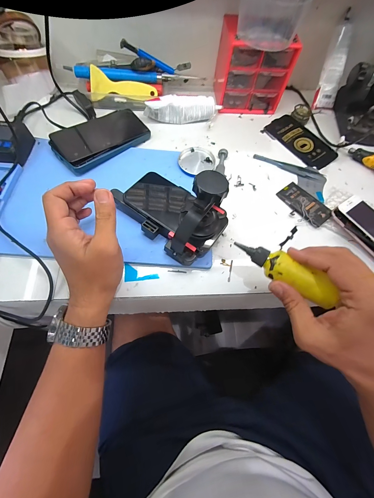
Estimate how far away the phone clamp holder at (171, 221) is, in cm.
29.9
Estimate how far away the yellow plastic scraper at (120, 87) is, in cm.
43.0
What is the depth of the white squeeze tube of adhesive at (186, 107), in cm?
43.6
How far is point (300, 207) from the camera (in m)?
0.371
